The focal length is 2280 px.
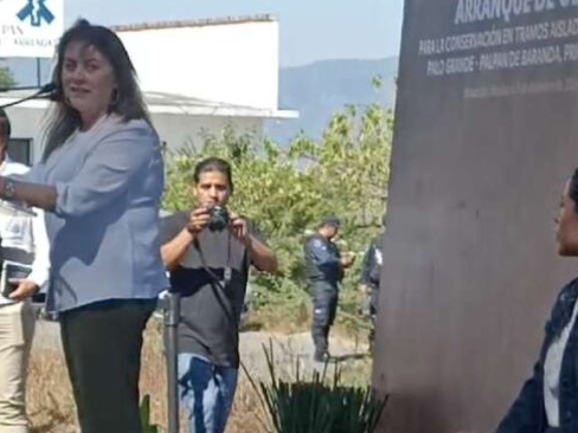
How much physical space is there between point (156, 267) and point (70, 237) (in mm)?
316

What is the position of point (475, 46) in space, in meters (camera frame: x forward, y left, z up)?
(8.89, -0.73, 0.66)

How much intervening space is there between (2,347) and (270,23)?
6022cm

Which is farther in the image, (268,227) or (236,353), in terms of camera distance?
(268,227)

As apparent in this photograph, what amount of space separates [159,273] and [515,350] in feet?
4.95

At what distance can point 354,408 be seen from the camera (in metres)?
9.10

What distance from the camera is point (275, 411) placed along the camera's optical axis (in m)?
9.18

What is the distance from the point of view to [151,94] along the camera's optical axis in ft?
200

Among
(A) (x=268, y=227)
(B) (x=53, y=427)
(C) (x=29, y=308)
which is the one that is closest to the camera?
(C) (x=29, y=308)

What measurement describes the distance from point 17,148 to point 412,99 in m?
39.9

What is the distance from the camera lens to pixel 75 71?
25.4 feet

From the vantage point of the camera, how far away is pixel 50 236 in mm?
7794

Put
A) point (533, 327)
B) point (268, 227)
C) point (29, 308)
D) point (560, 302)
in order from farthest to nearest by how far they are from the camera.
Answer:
1. point (268, 227)
2. point (29, 308)
3. point (533, 327)
4. point (560, 302)

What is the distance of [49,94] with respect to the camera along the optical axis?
7820 millimetres

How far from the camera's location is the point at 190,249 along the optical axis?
11.8m

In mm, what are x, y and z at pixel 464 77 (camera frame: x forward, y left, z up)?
(8970, -691, 547)

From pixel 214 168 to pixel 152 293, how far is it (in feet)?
13.6

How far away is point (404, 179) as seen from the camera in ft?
31.2

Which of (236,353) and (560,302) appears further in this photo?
(236,353)

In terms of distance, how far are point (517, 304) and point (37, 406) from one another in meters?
8.55

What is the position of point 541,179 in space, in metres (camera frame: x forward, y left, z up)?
(8.38, -0.93, 0.14)

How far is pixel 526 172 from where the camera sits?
27.8 ft

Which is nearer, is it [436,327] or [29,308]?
[436,327]
